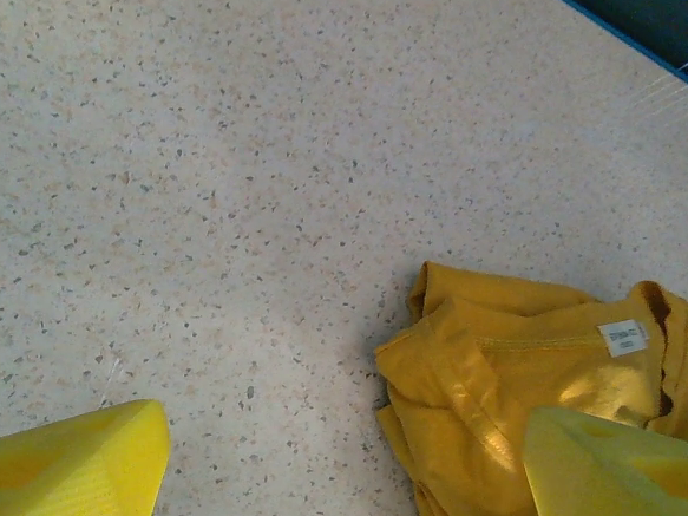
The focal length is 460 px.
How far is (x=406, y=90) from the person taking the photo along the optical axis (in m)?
0.310

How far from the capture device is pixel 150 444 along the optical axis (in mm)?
86

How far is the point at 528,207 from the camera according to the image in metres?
0.331

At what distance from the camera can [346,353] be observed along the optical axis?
23.3 cm

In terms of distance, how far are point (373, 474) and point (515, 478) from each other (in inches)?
2.54

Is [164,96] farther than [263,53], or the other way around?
[263,53]

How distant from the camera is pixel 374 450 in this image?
22.5 cm

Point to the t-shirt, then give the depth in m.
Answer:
(516, 379), 0.222 m

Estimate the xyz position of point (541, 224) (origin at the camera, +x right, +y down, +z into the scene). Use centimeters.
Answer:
(14.2, -2.4, 33.2)

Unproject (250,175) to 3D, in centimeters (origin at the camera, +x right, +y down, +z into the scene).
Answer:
(-4.8, -4.3, 23.8)

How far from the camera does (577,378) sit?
23.1 cm

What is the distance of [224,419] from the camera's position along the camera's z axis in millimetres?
197

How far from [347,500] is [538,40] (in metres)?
0.399

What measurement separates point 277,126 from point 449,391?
0.537 feet

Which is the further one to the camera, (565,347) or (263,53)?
(263,53)

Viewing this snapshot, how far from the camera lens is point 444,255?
0.924 feet

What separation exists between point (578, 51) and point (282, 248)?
0.373 metres

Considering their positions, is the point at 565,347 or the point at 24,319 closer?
the point at 24,319
